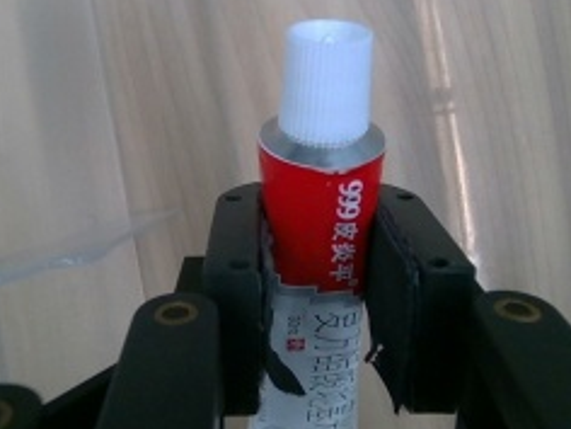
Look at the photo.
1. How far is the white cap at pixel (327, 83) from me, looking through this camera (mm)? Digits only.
82
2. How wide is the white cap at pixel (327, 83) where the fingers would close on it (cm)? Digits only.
1.4
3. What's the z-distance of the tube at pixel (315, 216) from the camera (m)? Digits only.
0.087
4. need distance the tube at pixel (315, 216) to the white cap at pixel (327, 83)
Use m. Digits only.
0.022
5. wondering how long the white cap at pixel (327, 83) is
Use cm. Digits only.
2.0
